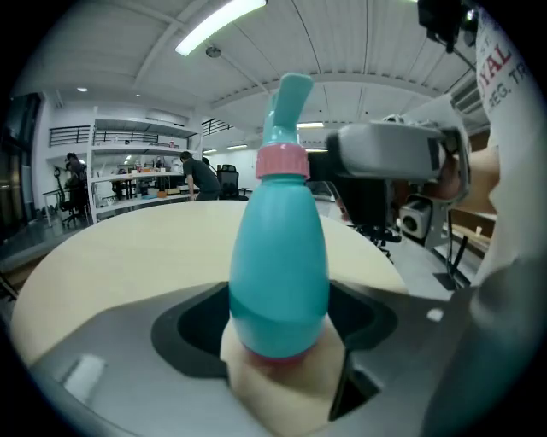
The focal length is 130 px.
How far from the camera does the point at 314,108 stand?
258.9 centimetres

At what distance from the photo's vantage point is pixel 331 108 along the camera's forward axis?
245.0 cm

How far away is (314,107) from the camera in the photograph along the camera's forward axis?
252.3cm

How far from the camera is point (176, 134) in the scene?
6.313 feet

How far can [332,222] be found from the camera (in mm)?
479

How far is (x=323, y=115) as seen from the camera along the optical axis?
112.10 inches

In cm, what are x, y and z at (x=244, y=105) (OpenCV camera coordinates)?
(-81.9, -291.0, 260.3)

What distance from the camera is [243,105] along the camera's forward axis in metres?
2.604

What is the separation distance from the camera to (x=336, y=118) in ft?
9.334

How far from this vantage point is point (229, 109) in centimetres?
276.6
